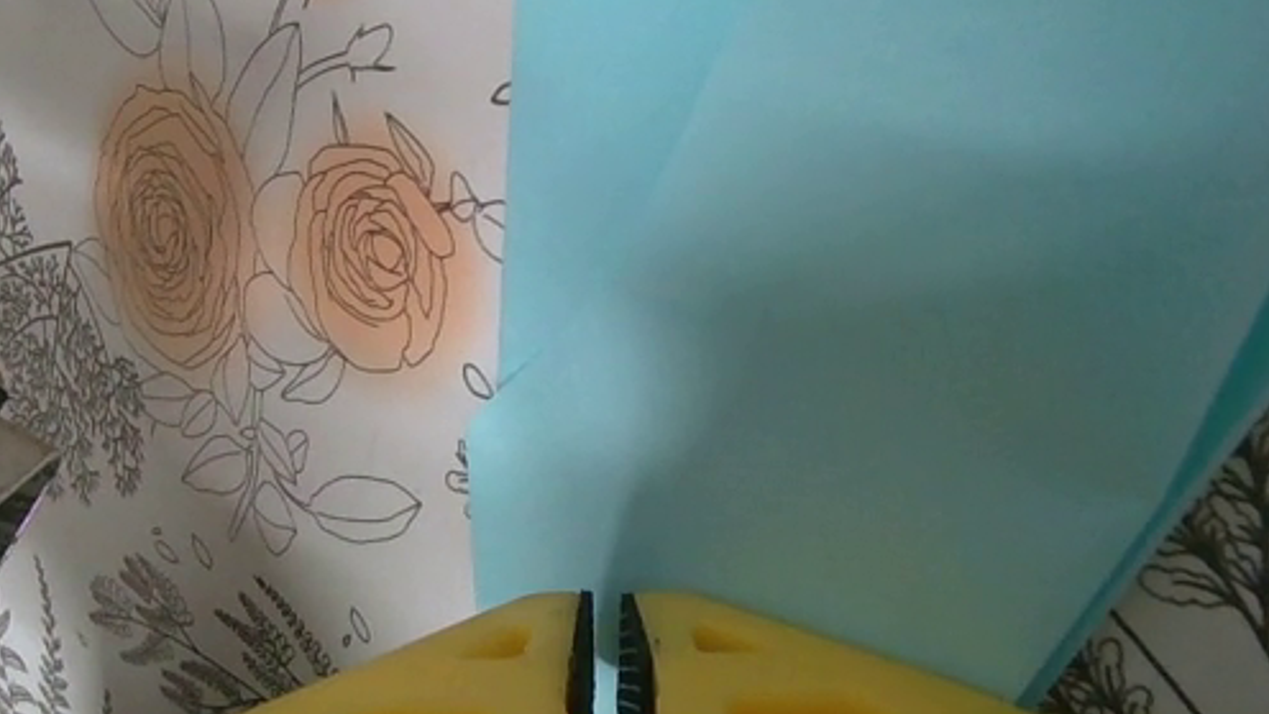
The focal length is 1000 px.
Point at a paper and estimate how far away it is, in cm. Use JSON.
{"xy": [1034, 101], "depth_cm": 6.3}
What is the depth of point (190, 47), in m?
0.128
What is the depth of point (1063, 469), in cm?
6.7
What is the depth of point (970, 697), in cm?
6.9
